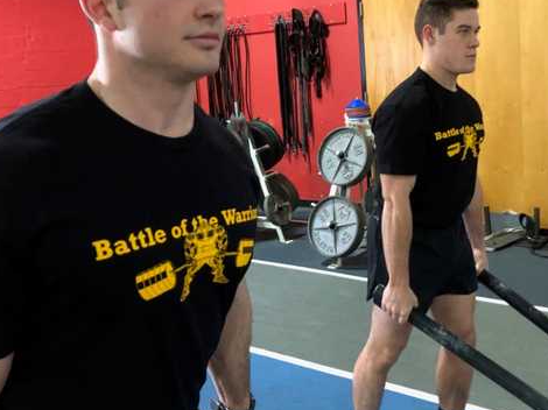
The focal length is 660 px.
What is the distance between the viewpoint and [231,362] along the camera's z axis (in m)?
1.52

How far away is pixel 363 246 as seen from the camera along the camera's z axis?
5624mm

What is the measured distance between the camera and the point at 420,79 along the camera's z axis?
2141 millimetres

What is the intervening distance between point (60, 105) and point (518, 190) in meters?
5.02

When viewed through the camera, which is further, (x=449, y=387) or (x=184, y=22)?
(x=449, y=387)

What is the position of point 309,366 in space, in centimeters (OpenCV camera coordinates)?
(19, 83, 341)

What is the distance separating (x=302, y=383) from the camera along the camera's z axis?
3232 millimetres

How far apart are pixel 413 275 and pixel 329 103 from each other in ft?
15.2

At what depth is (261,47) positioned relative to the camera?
7007 mm

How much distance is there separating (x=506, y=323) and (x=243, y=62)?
4529 millimetres

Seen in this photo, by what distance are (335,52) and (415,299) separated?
476 cm

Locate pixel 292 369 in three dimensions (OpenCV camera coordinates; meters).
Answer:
(0.09, 0.84, 3.39)

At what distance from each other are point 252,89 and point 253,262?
8.50 ft

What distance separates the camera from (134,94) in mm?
1109

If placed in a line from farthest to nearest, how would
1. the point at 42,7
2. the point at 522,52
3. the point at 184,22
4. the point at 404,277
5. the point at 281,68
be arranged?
1. the point at 42,7
2. the point at 281,68
3. the point at 522,52
4. the point at 404,277
5. the point at 184,22

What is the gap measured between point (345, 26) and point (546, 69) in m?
2.03

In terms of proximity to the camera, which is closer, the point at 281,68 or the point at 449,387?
the point at 449,387

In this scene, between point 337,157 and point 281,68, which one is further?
point 281,68

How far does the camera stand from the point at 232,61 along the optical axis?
7.27 metres

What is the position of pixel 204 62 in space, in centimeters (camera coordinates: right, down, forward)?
(-11, -24, 108)

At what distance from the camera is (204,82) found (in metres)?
7.61

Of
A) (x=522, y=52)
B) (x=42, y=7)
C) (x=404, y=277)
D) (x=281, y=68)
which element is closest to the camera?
(x=404, y=277)

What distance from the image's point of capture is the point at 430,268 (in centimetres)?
219
